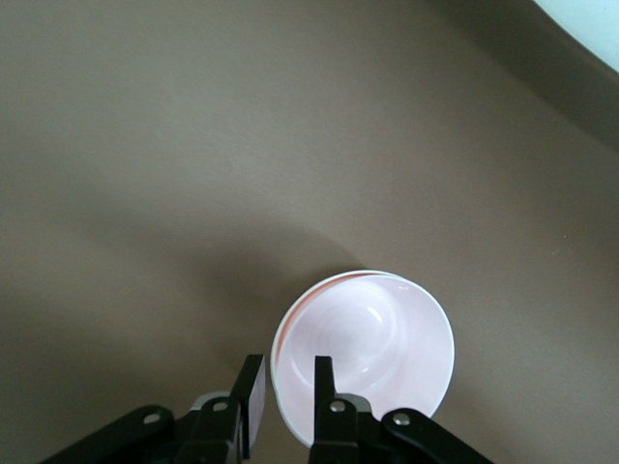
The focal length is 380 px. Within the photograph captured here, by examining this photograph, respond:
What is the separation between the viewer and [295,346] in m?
0.250

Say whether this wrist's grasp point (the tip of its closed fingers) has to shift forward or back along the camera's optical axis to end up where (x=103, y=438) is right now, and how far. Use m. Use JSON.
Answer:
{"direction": "back", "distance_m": 0.064}

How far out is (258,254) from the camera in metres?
0.259

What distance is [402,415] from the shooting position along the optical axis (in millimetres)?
109

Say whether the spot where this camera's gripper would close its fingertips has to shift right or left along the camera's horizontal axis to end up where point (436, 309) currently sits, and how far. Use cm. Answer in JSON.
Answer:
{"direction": "right", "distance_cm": 8.9}

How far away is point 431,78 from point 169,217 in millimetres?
202

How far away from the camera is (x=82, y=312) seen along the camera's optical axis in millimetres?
248

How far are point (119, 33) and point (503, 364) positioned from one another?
359 mm

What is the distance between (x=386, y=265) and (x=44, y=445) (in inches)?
10.49

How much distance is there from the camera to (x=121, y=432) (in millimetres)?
102

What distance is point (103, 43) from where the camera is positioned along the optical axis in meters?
0.229

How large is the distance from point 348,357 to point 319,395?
5.29 inches

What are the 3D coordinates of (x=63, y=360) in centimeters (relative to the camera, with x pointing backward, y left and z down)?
(-25.0, 16.8, 8.3)

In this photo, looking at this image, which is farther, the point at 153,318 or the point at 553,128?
the point at 553,128

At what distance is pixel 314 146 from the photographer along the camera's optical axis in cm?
25.5

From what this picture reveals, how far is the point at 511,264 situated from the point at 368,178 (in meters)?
0.130

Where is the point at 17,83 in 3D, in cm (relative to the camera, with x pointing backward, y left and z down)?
(-22.6, 17.9, -9.3)

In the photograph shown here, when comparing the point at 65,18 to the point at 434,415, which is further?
the point at 434,415

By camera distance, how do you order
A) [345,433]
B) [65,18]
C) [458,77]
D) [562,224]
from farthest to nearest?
[562,224], [458,77], [65,18], [345,433]

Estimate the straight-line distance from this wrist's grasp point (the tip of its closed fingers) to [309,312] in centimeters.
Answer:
8.5

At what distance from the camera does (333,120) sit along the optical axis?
0.254 m

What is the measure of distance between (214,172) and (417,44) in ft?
0.536

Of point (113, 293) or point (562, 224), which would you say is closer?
point (113, 293)

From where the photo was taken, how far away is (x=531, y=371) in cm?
29.8

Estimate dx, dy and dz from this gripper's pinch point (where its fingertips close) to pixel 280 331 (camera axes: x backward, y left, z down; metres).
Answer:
(-0.072, 0.010, -0.003)

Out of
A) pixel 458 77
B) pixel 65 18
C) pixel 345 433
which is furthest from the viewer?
pixel 458 77

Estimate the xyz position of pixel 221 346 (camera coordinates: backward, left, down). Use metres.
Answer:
(-0.263, 0.064, 0.078)
